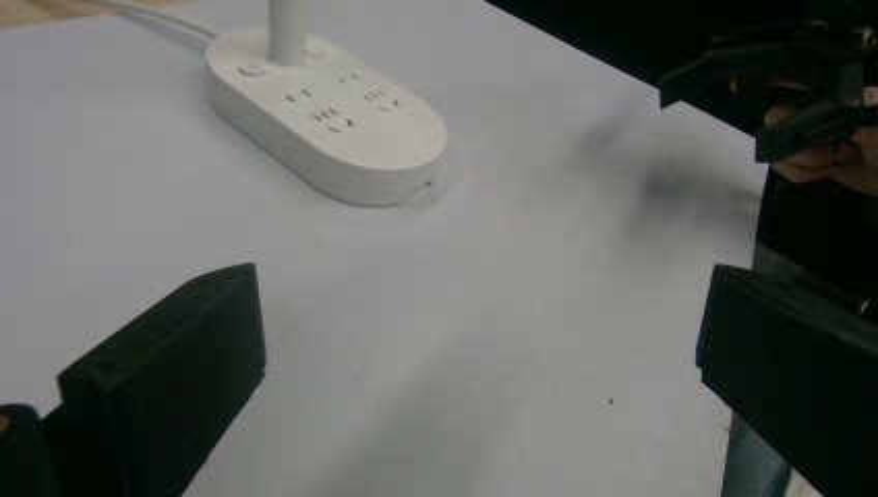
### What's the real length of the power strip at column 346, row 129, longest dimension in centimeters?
17.5

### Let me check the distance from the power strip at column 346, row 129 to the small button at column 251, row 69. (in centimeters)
7.7

